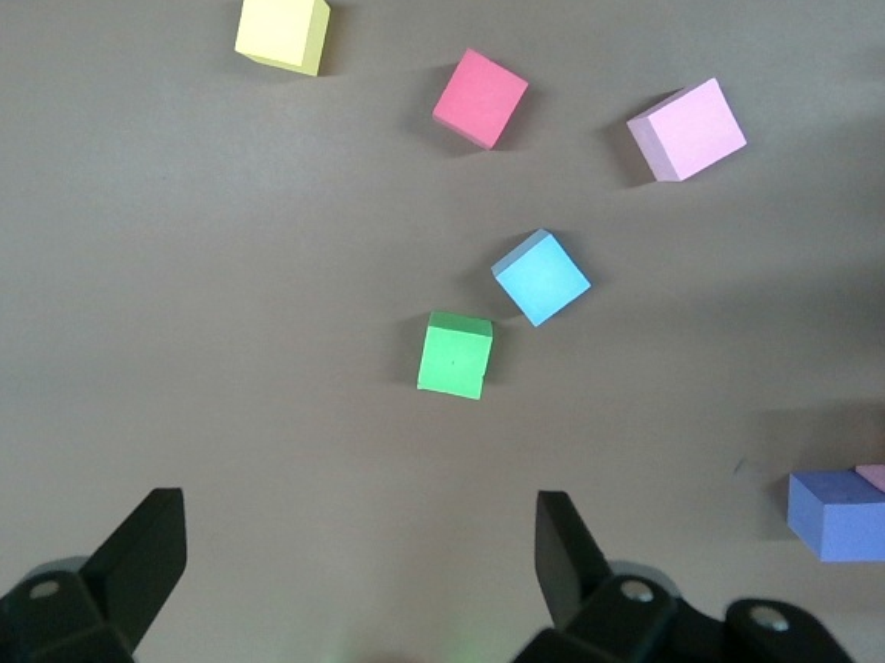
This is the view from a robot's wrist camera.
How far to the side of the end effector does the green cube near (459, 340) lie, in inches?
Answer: Right: 2.6 inches
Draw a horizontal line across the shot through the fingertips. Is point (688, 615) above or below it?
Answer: Below
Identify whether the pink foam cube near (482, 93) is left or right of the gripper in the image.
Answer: Right
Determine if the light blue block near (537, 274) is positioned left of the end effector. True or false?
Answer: False
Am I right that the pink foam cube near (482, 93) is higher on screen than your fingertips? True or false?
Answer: True
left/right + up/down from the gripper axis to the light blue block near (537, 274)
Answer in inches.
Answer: Right: 5.2 inches, up: 2.1 inches
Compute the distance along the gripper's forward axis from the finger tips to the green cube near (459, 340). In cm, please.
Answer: 37.9 centimetres
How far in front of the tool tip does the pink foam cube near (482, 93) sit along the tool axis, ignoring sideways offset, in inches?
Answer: 13.9 inches
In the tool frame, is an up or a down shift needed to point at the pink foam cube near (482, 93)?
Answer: Up
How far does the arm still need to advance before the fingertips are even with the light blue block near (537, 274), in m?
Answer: 0.367 metres
